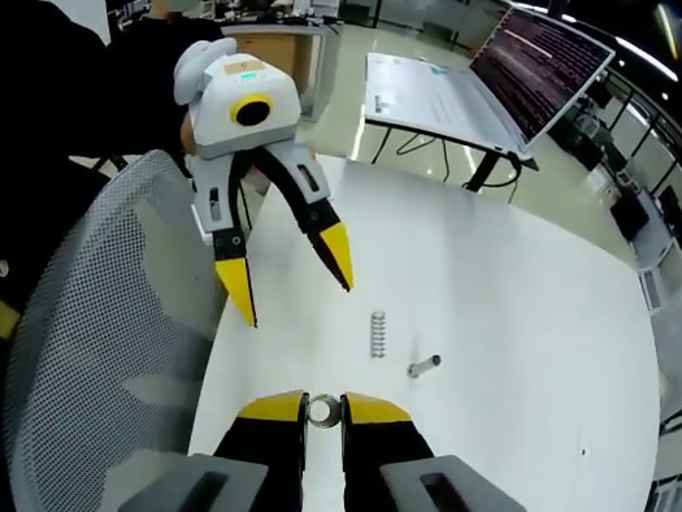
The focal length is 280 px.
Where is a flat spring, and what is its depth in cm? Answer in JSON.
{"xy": [379, 334], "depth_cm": 30.4}
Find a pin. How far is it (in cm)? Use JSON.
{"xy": [424, 367], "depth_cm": 24.9}
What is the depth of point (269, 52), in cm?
138.2
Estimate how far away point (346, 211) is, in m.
0.395
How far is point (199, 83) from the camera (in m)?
0.134
